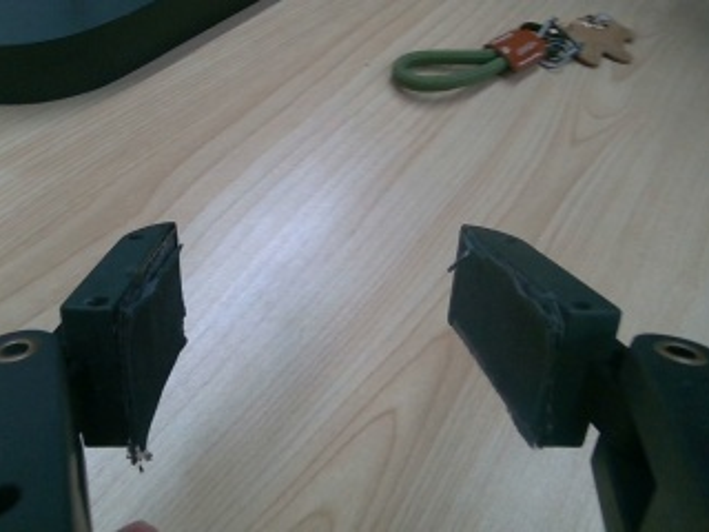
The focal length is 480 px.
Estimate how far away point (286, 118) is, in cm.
22.8
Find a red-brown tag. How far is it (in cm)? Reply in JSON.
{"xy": [517, 45], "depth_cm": 26.4}
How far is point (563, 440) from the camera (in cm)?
8.1
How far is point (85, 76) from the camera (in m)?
0.212
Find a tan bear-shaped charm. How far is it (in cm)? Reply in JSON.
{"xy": [597, 32], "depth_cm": 29.3}
